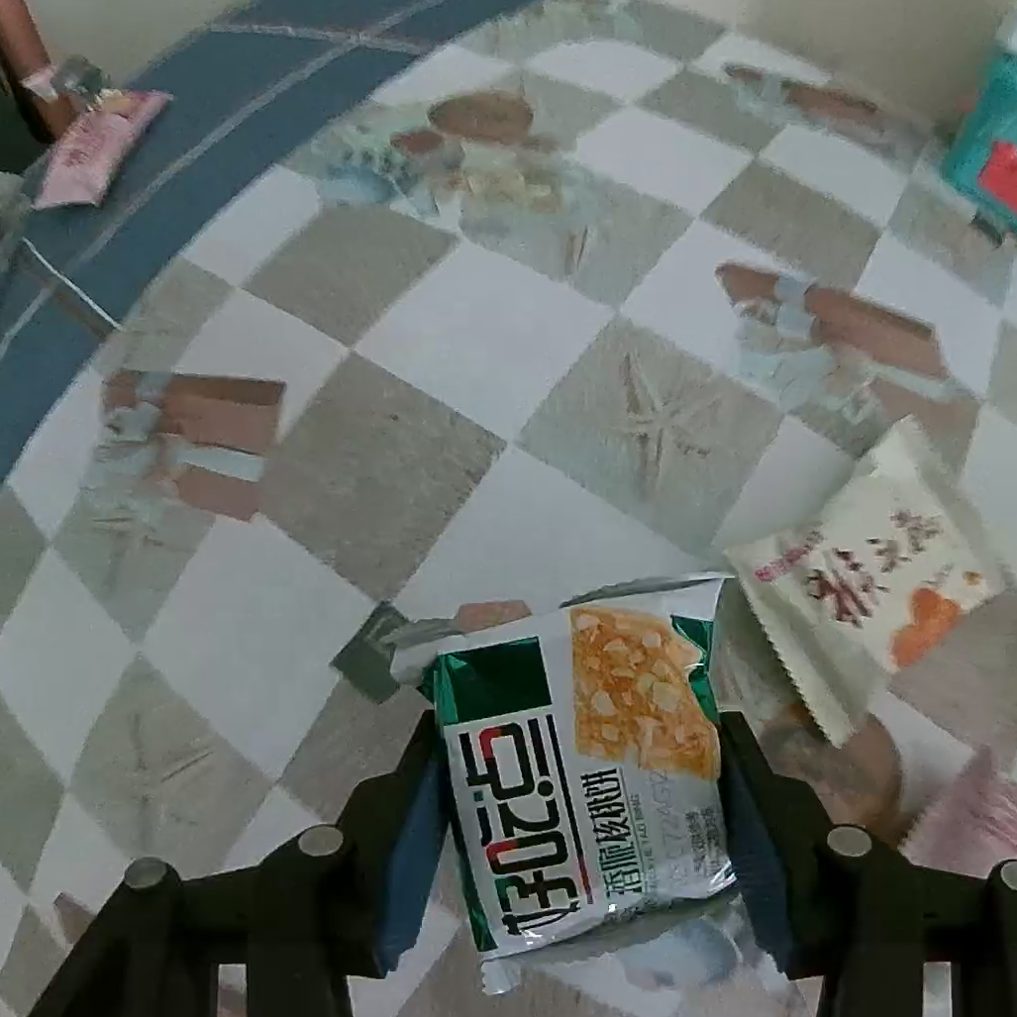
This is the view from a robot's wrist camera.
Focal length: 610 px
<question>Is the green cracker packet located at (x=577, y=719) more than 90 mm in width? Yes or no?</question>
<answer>no</answer>
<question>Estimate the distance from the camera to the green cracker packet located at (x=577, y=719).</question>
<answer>roughly 103 mm</answer>
